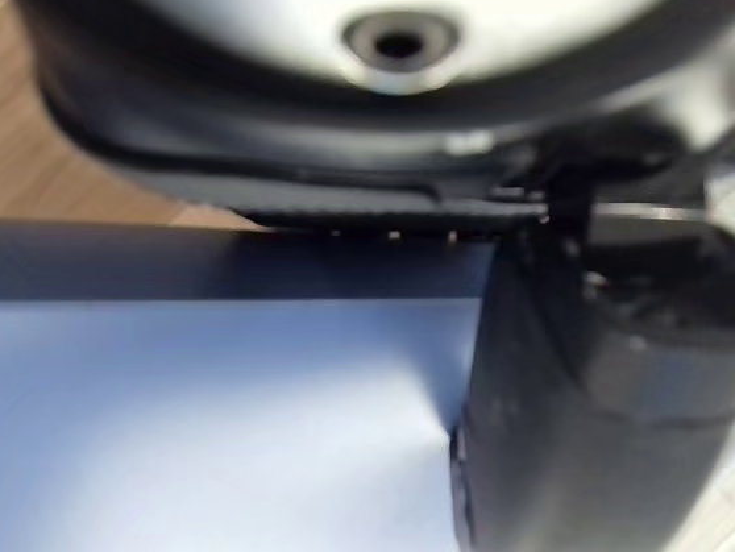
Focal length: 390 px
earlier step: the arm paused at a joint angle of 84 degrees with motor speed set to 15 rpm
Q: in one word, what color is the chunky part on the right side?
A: black
Q: What is the depth value of point x=179, y=115 (centimeters)? Use a full sentence.
A: Relative to the camera, point x=179, y=115 sits at a depth of 4.9 centimeters.
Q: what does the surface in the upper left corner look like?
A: light brown, like wood
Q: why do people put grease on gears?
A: grease cuts down friction and wear so the gears run smoothly and last longer.
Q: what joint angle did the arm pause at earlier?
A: 84 degrees
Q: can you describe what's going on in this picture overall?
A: it's a blurry close-up with dark, rounded equipment across the top and a chunky black part on the right. below them is a smooth pale blue-white surface with a dark band along its upper edge. a bit of light brown, wood-like surface shows at the upper left.
